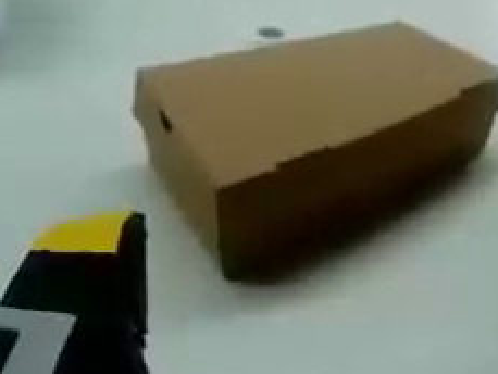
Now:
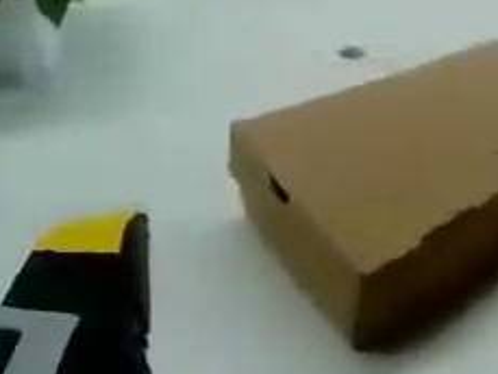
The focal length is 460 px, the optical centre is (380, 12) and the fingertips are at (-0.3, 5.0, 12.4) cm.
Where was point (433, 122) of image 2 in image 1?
[315, 81]
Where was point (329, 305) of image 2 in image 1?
[208, 237]
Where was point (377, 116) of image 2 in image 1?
[265, 72]
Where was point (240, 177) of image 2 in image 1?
[141, 119]
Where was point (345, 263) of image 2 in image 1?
[208, 182]
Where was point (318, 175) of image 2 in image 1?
[202, 113]
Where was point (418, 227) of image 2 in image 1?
[278, 158]
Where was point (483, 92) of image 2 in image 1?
[370, 62]
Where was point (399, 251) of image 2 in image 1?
[253, 172]
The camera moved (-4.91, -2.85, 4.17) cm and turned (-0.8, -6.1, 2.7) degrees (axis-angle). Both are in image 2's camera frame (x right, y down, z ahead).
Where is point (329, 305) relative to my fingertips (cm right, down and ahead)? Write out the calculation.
Same point in image 1: (208, 237)
Lens distortion: too large to triangulate
Estimated depth ≈ 23.6 cm
Right of the camera ≈ -3.1 cm
Down from the camera ≈ 17.8 cm
From the fingertips = (right, down, depth) − fingertips = (-3.1, 17.8, 23.6) − (-0.3, 5.0, 12.4) = (-2.8, 12.8, 11.2) cm
Would closing now pinch that exact spot? no
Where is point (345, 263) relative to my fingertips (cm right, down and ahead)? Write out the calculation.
Same point in image 1: (208, 182)
Lens distortion: too large to triangulate
Estimated depth ≈ 20.4 cm
Right of the camera ≈ -1.8 cm
Down from the camera ≈ 12.5 cm
From the fingertips = (right, down, depth) − fingertips = (-1.8, 12.5, 20.4) − (-0.3, 5.0, 12.4) = (-1.5, 7.5, 8.0) cm
Would closing now pinch that exact spot? no
